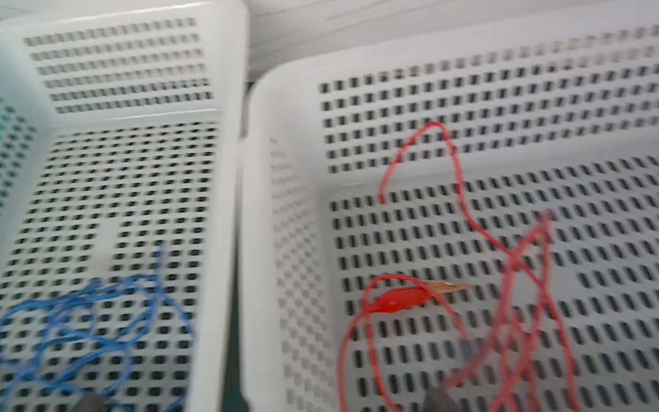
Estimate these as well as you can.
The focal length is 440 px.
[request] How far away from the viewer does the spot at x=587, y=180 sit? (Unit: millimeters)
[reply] 356
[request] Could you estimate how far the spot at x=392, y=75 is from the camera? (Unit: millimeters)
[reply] 308
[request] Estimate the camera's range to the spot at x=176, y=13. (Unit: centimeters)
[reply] 35.4
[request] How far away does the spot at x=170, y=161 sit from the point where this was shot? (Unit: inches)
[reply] 15.2
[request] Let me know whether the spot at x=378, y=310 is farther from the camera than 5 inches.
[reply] Yep
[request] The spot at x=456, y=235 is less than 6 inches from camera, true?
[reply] Nope
